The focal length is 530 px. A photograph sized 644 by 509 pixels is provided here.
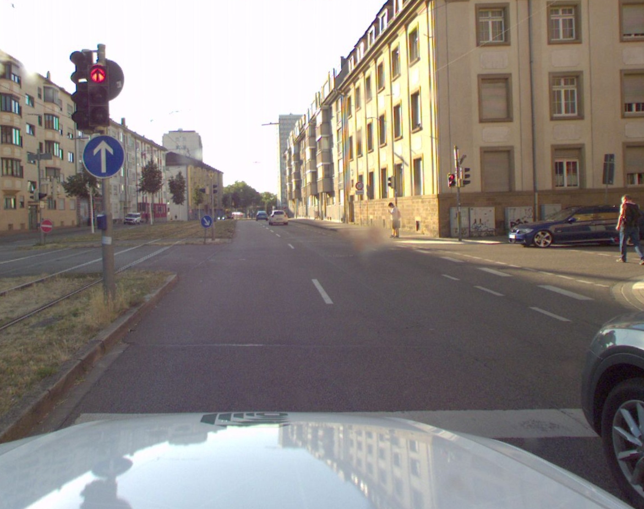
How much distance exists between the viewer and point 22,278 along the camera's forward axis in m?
11.7

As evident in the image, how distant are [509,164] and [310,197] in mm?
44963

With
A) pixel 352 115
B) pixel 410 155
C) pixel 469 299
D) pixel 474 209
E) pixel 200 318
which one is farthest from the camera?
pixel 352 115

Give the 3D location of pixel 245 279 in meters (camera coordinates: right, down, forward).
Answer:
(-1.69, 0.53, 11.47)

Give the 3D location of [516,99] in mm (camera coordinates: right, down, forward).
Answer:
(8891, -7215, 26191)

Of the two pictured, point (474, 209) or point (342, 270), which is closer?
point (342, 270)

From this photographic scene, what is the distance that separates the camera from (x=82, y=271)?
12979 mm

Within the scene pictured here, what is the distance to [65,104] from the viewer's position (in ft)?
186

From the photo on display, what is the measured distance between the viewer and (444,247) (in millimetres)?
20855

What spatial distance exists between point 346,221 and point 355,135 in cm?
775

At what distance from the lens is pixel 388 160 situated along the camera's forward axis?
3365cm

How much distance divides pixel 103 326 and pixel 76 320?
44 centimetres

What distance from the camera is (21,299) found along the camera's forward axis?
28.7ft

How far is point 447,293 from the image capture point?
9.90m

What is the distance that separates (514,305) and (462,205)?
58.6 ft

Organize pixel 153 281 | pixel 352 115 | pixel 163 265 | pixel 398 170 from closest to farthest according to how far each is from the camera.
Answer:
1. pixel 153 281
2. pixel 163 265
3. pixel 398 170
4. pixel 352 115

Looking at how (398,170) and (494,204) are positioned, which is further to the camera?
(398,170)

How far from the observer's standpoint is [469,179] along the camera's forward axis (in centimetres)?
2613

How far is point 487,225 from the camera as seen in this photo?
1021 inches

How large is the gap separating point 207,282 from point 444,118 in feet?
60.0

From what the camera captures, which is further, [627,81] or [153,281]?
[627,81]

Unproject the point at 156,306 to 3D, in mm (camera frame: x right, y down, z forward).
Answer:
(-2660, 811, 8305)

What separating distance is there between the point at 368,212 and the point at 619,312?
118ft
